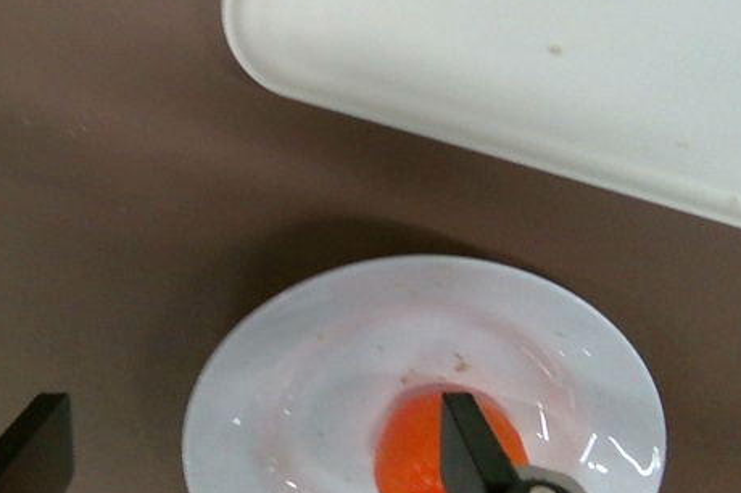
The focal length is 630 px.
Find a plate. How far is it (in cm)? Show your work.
Pixel: (308, 406)
Endpoints: (189, 402), (659, 402)
Span in pixels = 659 - 189 = 470 px
Actual span ≈ 22.1 cm
Distance = focal length · actual span / span in pixels = 630 · 22.1 / 470 = 29.6 cm
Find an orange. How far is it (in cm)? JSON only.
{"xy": [408, 485], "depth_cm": 28.4}
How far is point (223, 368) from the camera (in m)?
0.292
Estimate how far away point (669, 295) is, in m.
0.294
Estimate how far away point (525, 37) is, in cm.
26.0
